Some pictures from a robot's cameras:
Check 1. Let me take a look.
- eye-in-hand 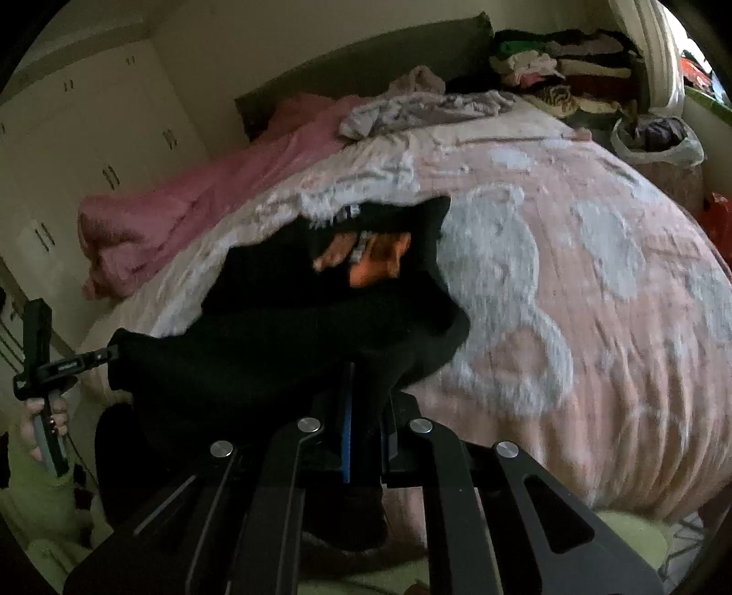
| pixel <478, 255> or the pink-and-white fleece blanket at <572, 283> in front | the pink-and-white fleece blanket at <572, 283> |
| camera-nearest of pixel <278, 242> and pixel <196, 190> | pixel <278, 242> |
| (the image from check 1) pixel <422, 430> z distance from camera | 8 centimetres |
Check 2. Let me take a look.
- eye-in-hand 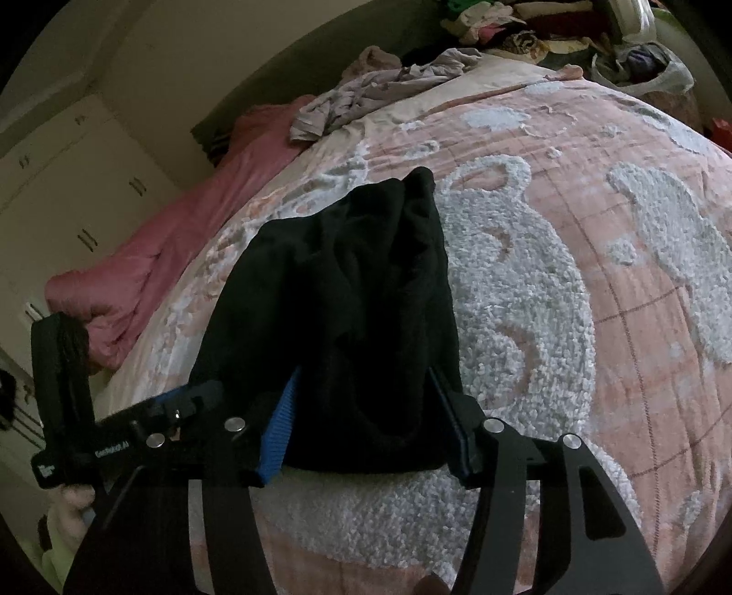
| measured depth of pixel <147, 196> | 200 centimetres |
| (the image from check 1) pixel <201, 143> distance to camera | 234 centimetres |
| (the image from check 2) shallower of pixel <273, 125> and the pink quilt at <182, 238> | the pink quilt at <182, 238> |
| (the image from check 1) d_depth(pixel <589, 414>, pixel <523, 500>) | 9 centimetres |
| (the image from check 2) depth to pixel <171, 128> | 182 centimetres |
